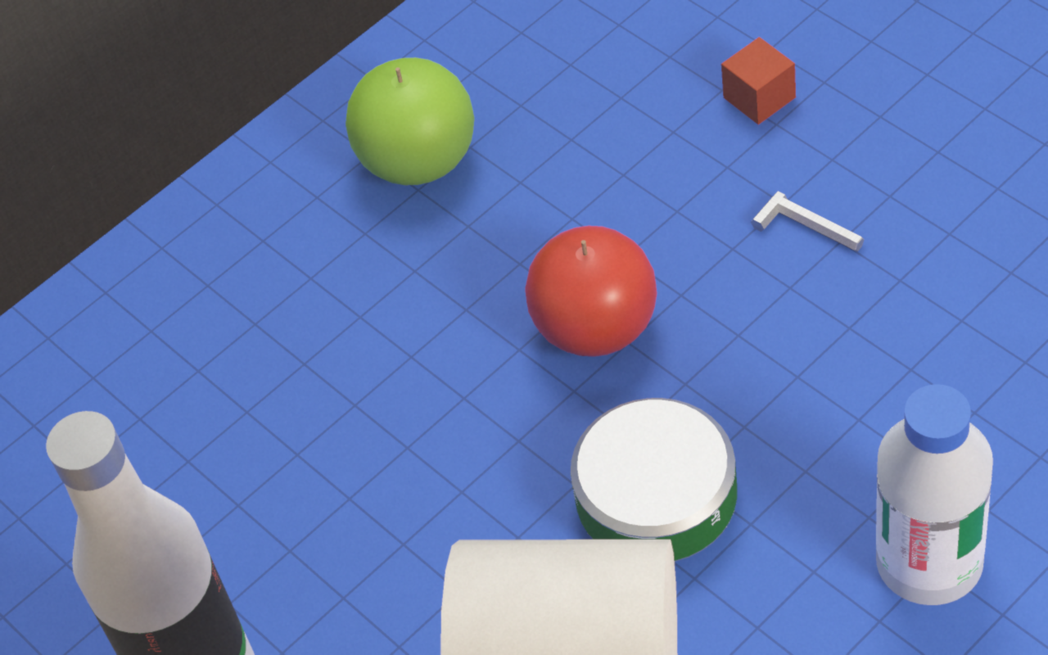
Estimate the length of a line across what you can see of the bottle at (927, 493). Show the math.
Physical size ≈ 5.2 cm
Edges: (877, 491), (989, 497)
Apparent size = √((989 − 877)² + (497 − 491)²) = 112 px
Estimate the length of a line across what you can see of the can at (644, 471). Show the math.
Physical size ≈ 8.7 cm
Edges: (573, 452), (736, 497)
Apparent size = √((736 − 573)² + (497 − 452)²) = 169 px
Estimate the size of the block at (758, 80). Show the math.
Physical size ≈ 4.4 cm
Edges: (729, 101), (788, 59)
Apparent size = √((788 − 729)² + (101 − 59)²) = 72 px
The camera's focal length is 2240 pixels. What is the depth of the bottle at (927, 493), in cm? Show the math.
Depth = focal length × physical size ÷ apparent size = 2240 × 5.2 ÷ 112 = 104.0 cm
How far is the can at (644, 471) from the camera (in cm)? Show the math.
Depth = focal length × physical size ÷ apparent size = 2240 × 8.7 ÷ 169 = 115.3 cm
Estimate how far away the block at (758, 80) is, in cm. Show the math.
Depth = focal length × physical size ÷ apparent size = 2240 × 4.4 ÷ 72 = 136.9 cm
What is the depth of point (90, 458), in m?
0.951
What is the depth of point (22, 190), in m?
1.782
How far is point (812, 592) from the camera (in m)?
1.135
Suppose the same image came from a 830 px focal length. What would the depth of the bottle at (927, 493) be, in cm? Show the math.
Depth = focal length × physical size ÷ apparent size = 830 × 5.2 ÷ 112 = 38.5 cm
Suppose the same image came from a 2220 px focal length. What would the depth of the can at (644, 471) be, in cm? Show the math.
Depth = focal length × physical size ÷ apparent size = 2220 × 8.7 ÷ 169 = 114.3 cm
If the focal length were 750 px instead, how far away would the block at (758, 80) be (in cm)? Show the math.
Depth = focal length × physical size ÷ apparent size = 750 × 4.4 ÷ 72 = 45.8 cm
